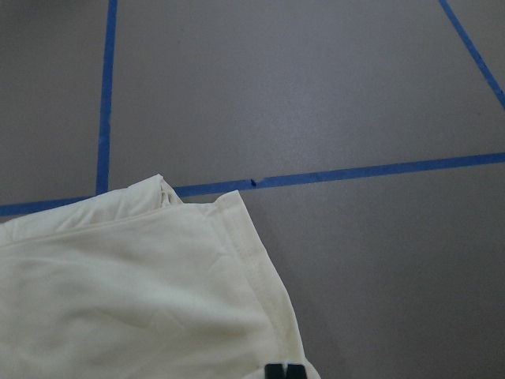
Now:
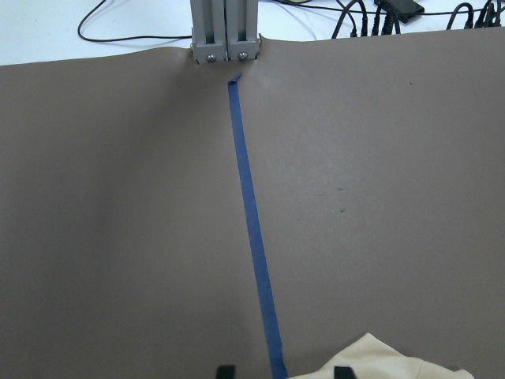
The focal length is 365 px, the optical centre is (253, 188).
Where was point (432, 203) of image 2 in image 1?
[249, 38]
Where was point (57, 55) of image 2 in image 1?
out of view
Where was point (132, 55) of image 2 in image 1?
out of view
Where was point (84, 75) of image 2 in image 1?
out of view
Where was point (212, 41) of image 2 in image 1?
out of view
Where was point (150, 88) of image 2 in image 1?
out of view
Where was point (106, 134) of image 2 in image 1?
out of view
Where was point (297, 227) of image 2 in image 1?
[140, 49]
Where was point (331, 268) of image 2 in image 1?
[159, 72]
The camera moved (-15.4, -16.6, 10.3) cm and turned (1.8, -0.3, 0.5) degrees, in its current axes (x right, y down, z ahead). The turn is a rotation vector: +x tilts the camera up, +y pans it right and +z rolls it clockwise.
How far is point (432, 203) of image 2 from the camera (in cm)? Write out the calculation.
In image 1: (249, 38)
Lens distortion: small
Without the rotation = (249, 38) rotated by (-1.8, 0.3, -0.5) degrees = (250, 51)
Shift in x = 250 − 432 = -182 px
Pixels from centre = 250 − 253 = -3 px
Depth = (focal length × move right − pixels from centre × move ahead) / shift = (365 × (-15.4) − (-3) × 10.3) / (-182) = (-5621 − (-30.9)) / (-182) = -5590.1 / (-182) = 30.7 cm
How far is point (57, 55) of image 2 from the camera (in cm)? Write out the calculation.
In image 1: out of view, so can't triangulate
Depth by eye ≈ 54.3 cm
